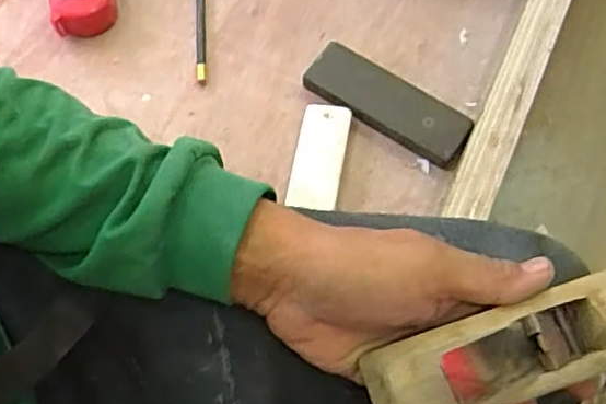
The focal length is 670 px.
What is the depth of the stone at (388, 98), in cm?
60.1
